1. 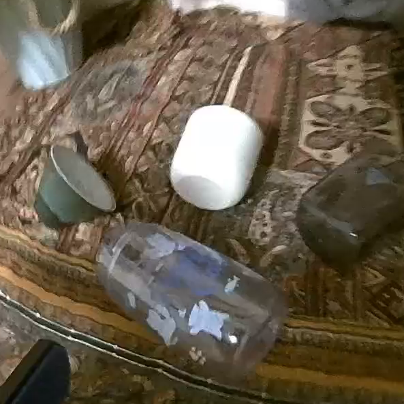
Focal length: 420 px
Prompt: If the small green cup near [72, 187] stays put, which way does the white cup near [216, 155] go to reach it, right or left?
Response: Left

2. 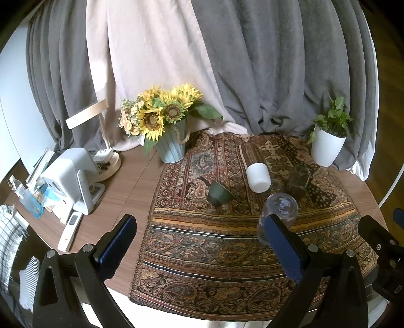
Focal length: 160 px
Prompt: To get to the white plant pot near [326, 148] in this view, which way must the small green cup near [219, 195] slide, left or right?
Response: Right

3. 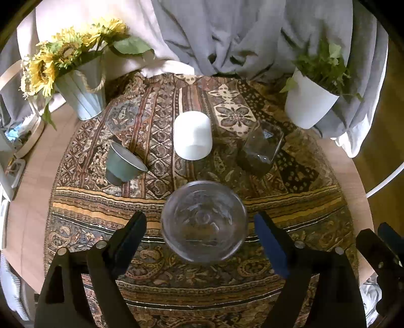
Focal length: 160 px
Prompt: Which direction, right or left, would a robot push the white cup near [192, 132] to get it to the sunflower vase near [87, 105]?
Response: Left

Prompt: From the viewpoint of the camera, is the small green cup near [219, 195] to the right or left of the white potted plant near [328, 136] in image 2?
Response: Left

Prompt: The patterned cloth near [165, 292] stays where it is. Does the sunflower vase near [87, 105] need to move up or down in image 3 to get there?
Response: Down

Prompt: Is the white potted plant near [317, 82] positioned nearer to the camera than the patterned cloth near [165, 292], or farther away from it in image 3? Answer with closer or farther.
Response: Farther

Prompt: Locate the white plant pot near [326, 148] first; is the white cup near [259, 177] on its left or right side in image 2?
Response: Left

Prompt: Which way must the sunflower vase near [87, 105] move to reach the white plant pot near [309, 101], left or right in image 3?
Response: Right

